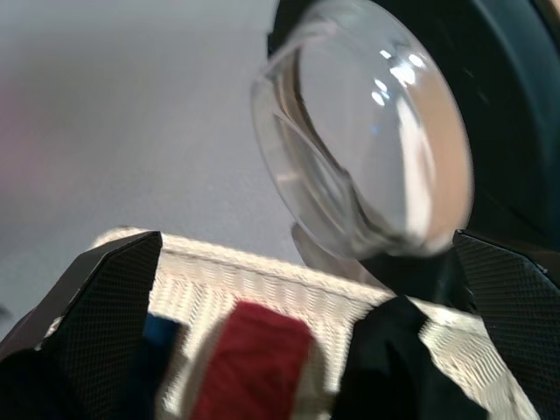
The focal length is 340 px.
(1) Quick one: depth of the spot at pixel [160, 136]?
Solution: 103cm, roughly.
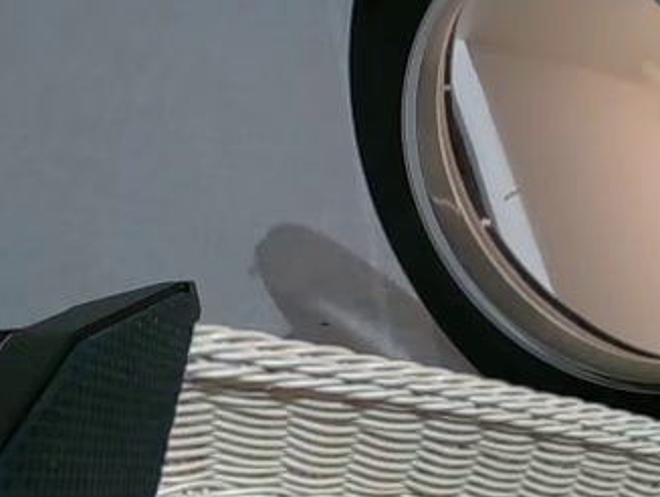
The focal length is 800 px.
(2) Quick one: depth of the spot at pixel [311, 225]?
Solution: 83cm, roughly.
